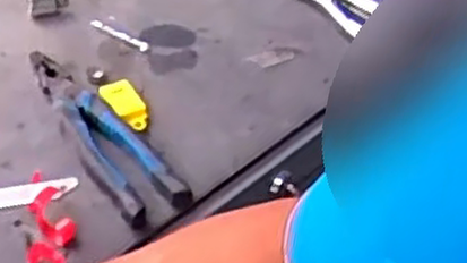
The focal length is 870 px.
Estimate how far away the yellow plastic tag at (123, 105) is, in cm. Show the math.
Opposite edges: (105, 84), (146, 129)
Real size parallel to the image plane: about 5.0 cm
Size in pixels = sqrt((146 - 105)^2 + (129 - 84)^2) = 61 px
Distance from the camera = focal length * real size / size in pixels = 870 * 5.0 / 61 = 71.3 cm
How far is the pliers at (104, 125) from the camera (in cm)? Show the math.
Opposite edges: (30, 53), (176, 210)
Real size parallel to the image plane: about 16.8 cm
Size in pixels = sqrt((176 - 30)^2 + (210 - 53)^2) = 214 px
Distance from the camera = focal length * real size / size in pixels = 870 * 16.8 / 214 = 68.3 cm
